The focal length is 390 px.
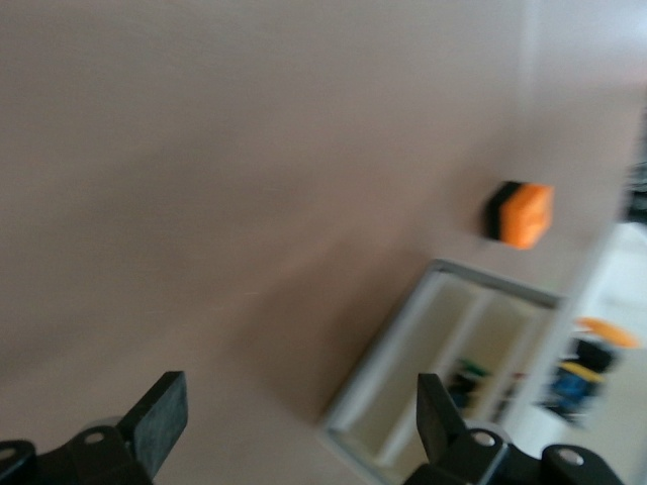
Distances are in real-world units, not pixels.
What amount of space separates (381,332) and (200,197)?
0.319 m

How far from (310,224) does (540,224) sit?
0.427 metres

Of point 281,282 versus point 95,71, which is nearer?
point 95,71

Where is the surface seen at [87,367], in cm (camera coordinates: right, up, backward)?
(-17.2, -8.7, -28.0)

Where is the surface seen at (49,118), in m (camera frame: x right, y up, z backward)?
(-0.160, 0.074, -0.223)

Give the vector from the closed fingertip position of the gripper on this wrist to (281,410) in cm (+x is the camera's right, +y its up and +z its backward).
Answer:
(-4.0, -12.1, -27.2)

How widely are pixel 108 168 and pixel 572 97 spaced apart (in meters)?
0.792

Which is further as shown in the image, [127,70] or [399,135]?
[399,135]

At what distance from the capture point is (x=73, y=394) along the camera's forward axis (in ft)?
0.915

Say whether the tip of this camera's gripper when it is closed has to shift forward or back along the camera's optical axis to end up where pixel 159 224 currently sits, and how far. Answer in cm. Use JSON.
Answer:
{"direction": "forward", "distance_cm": 12.0}

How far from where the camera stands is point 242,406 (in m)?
0.393

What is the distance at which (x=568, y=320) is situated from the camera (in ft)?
1.478

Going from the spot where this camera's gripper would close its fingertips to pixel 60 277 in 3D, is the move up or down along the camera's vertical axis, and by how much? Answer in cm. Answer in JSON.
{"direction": "up", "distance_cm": 4.2}

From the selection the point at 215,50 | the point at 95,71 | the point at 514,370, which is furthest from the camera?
the point at 514,370

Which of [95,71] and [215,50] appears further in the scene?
[215,50]

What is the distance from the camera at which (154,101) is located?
25.7 cm

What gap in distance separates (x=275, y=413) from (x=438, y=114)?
0.392m

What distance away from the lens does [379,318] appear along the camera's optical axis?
51.0 centimetres

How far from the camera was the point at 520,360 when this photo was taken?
0.433 m

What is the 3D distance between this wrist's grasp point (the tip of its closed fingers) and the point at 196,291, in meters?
0.186

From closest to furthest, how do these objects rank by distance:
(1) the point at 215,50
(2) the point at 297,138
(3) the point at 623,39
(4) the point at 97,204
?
1. (4) the point at 97,204
2. (1) the point at 215,50
3. (2) the point at 297,138
4. (3) the point at 623,39

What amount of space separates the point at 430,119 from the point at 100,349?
40.2 cm

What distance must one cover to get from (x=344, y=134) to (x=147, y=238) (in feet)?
0.661

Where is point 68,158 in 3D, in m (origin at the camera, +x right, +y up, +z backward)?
(-0.156, 0.054, -0.235)

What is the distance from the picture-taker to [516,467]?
100 mm

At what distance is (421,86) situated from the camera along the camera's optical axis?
0.429 m

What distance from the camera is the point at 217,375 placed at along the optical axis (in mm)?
361
